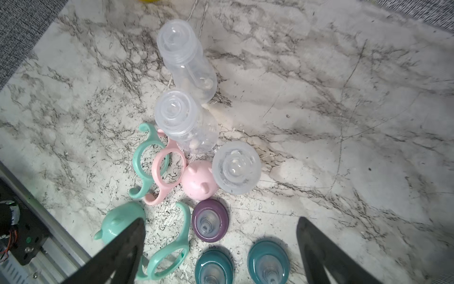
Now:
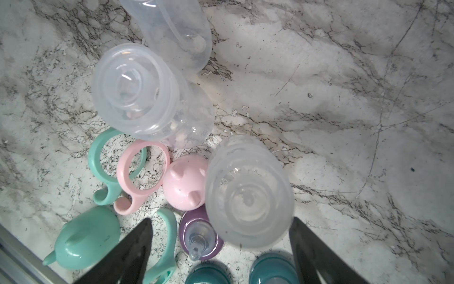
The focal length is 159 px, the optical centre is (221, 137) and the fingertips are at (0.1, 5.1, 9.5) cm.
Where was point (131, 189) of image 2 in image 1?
[161, 182]
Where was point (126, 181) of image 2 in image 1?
[158, 175]
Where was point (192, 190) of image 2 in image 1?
[203, 182]
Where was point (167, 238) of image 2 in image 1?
[182, 226]
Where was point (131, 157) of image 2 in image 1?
[161, 159]
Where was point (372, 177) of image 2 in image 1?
[339, 176]
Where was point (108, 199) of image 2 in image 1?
[141, 192]
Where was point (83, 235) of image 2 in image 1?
[122, 218]
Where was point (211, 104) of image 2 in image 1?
[216, 124]
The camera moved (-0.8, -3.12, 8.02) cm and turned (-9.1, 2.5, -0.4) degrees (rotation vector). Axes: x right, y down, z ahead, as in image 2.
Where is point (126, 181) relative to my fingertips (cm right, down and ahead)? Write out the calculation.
Same point in image 1: (158, 175)
Lens distortion: small
Corrected for the turn = (158, 175) rotated by (9.1, -2.5, 0.4) degrees = (151, 149)
Parallax in y = 149 - 181 = -32 px
Pixels from centre = 149 - 137 = 12 px
Depth = (focal length * move down - pixels from centre * move ahead) / parallax = (159 * (-3.12) - 12 * 8.02) / (-32) = (-496.08 - 96.24) / (-32) = -592.32 / (-32) = 18.5 cm
Right of the camera ≈ -11.0 cm
Down from the camera ≈ 4.7 cm
Offset = (right, down, depth) - fingertips = (-11.0, 4.7, 18.5) - (0.1, 5.1, 9.5) = (-11.1, -0.4, 9.0) cm
Would the fingertips close on that exact spot? no
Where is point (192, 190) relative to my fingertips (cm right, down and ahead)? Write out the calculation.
Same point in image 1: (203, 182)
Lens distortion: small
Corrected for the turn = (203, 182) rotated by (9.1, -2.5, 0.4) degrees = (196, 156)
Parallax in y = 156 - 190 = -34 px
Pixels from centre = 156 - 137 = 19 px
Depth = (focal length * move down - pixels from centre * move ahead) / parallax = (159 * (-3.12) - 19 * 8.02) / (-34) = (-496.08 - 152.38) / (-34) = -648.46 / (-34) = 19.1 cm
Right of the camera ≈ -3.4 cm
Down from the camera ≈ 5.9 cm
Offset = (right, down, depth) - fingertips = (-3.4, 5.9, 19.1) - (0.1, 5.1, 9.5) = (-3.5, 0.8, 9.6) cm
Would the fingertips close on that exact spot? no
